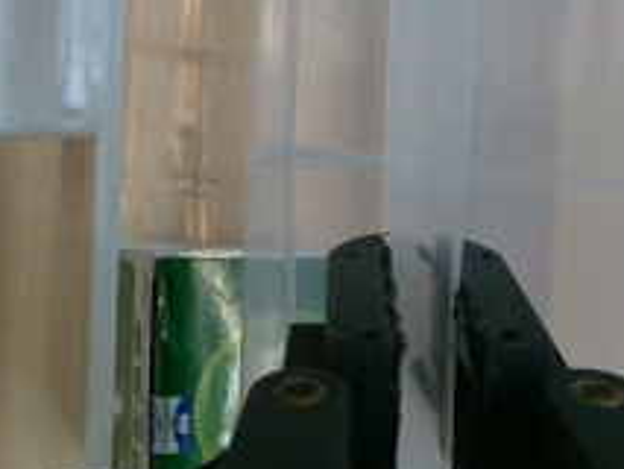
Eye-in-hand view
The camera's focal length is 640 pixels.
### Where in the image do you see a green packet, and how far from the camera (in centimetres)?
(188, 367), 16.4 centimeters

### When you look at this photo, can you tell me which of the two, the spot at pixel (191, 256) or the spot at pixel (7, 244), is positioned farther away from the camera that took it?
spot at pixel (7, 244)

